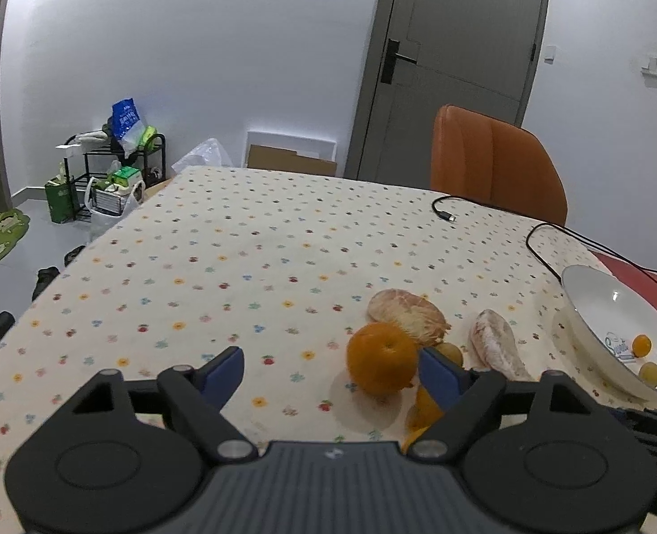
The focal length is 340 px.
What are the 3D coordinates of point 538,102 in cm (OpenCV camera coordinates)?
(104.9, -83.1, 128.3)

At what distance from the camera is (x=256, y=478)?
5.0 centimetres

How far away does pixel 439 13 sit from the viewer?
3.905ft

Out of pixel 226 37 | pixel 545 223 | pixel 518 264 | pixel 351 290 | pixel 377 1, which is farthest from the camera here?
pixel 226 37

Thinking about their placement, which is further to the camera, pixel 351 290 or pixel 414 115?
pixel 414 115

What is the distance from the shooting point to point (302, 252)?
30.3 cm

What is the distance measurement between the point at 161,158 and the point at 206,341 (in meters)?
1.72

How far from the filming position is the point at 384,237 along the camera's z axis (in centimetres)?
35.3

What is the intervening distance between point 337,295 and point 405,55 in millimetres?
1519

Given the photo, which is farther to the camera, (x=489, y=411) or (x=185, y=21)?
(x=185, y=21)

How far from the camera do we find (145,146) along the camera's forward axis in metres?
1.40

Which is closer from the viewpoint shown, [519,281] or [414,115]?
[519,281]

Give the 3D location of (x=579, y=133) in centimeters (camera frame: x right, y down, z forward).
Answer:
(103.4, -55.9, 101.1)

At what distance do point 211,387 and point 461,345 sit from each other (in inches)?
7.47

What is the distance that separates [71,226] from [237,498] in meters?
2.13

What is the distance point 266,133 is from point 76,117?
1235 mm

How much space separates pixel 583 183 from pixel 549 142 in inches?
12.98

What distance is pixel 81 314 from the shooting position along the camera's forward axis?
7.46 inches

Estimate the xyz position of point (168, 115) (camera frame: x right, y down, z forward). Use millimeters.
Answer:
(-836, -797, 1477)

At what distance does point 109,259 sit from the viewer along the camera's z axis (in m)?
0.24

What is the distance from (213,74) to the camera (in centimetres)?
138.0

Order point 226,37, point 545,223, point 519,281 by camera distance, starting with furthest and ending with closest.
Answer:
point 226,37, point 545,223, point 519,281

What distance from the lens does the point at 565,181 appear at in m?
1.12
